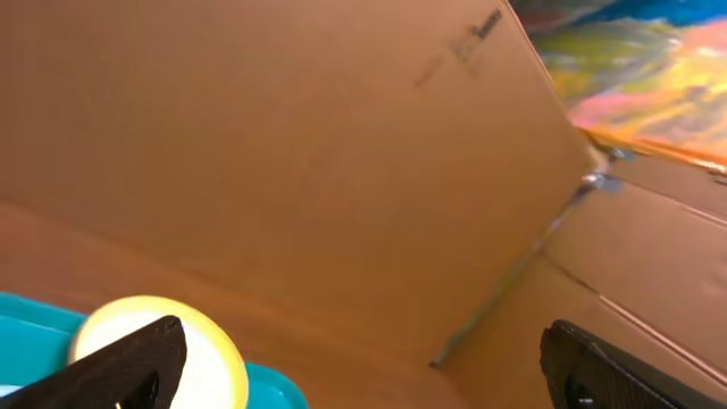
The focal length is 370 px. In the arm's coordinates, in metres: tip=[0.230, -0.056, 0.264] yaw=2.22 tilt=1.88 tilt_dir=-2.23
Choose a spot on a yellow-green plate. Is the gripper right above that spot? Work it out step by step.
Yellow-green plate: at (200, 348)
Going straight down, the gripper lands: below the image
Offset right in the image ≈ -0.056 m
Offset up in the image ≈ 0.349 m
Image right, in the arm's axes = (cos(yaw), sin(yaw)) = (cos(2.22), sin(2.22)) = (-0.605, 0.797)
Image up, in the arm's axes = (-sin(yaw), cos(yaw)) = (-0.797, -0.605)
Move = offset right × image right + offset up × image up = -0.056 × (-0.605, 0.797) + 0.349 × (-0.797, -0.605) = (-0.244, -0.256) m
Target = tip + move = (0.230, -0.056) + (-0.244, -0.256) = (-0.014, -0.312) m
Distance to move = √((-0.244)² + (-0.256)²) = 0.354 m
Lined up (within 0.02 m)? 0.354 ≥ 0.02, so no
